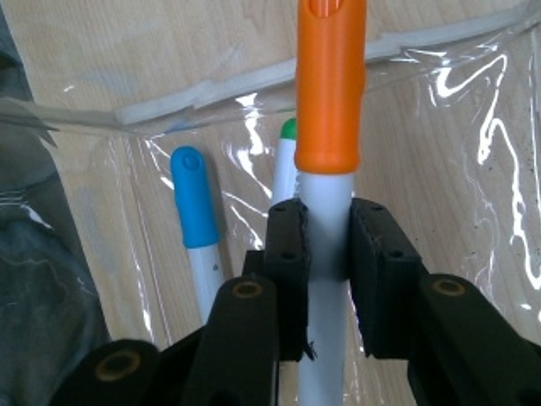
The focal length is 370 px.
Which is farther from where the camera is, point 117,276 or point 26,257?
point 26,257

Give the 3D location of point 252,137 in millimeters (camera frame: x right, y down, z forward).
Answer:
(-8, -32, 179)

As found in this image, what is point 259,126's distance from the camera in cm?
17.8

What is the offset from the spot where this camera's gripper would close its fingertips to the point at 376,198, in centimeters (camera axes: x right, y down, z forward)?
(3.5, -0.9, 6.1)

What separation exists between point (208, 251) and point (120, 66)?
10.2 cm

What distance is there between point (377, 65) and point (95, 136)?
14.4cm

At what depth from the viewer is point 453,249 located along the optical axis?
16.8 centimetres

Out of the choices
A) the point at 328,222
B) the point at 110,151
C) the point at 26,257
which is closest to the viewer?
the point at 328,222

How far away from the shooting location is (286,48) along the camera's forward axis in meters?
0.172

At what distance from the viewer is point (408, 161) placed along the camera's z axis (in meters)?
0.168

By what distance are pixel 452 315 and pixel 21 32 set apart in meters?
0.234

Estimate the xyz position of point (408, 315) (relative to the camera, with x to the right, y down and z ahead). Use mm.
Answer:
(29, 23, 74)

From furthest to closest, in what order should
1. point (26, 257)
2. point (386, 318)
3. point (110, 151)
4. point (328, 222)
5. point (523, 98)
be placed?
point (26, 257)
point (110, 151)
point (523, 98)
point (328, 222)
point (386, 318)

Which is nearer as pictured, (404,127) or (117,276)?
(404,127)

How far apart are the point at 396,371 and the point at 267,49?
0.169 metres

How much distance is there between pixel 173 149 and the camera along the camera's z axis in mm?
187

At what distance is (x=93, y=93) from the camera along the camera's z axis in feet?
0.629

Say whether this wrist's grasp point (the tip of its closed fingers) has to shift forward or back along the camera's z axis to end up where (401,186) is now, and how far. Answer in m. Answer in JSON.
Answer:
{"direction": "forward", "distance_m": 0.058}

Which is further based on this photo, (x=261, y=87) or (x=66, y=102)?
(x=66, y=102)

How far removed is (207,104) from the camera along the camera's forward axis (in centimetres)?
17.9

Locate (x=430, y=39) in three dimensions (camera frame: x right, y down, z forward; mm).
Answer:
(72, -73, 159)

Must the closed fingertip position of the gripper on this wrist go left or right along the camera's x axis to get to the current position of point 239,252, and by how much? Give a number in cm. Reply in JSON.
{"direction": "left", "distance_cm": 3.1}

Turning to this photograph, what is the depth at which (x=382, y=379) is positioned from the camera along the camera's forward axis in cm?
18.1

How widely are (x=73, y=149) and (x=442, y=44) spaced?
7.39 inches

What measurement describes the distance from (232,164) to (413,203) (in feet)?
0.292

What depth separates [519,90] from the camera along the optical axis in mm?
156

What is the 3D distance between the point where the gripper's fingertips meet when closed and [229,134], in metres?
0.088
